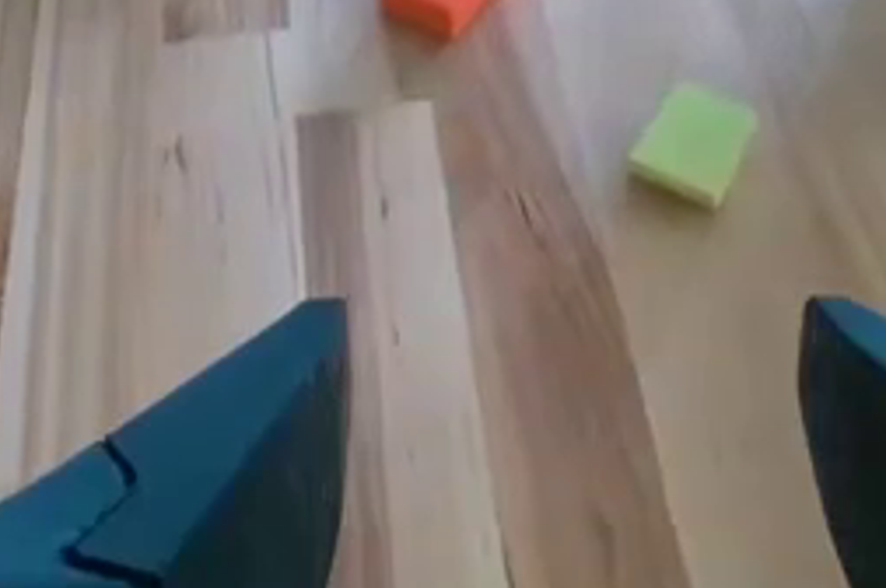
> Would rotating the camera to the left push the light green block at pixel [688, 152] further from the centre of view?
yes
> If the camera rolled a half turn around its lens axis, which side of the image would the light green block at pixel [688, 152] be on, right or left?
left
